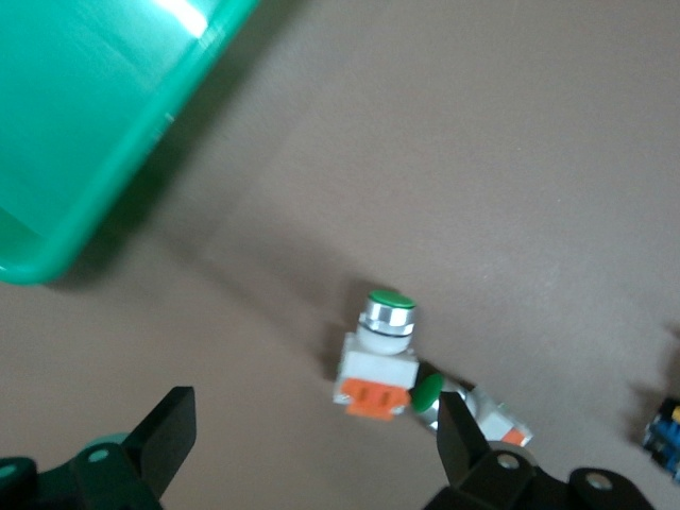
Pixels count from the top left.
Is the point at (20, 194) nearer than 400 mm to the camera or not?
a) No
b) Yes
b) Yes
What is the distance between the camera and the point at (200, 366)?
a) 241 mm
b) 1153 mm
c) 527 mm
a) 241 mm
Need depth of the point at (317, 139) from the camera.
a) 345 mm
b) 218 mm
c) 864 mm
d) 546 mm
b) 218 mm
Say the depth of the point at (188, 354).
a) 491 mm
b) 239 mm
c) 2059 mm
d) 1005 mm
b) 239 mm
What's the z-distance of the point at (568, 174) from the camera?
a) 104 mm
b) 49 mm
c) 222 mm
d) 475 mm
c) 222 mm
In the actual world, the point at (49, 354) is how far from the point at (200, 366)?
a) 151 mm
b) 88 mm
b) 88 mm
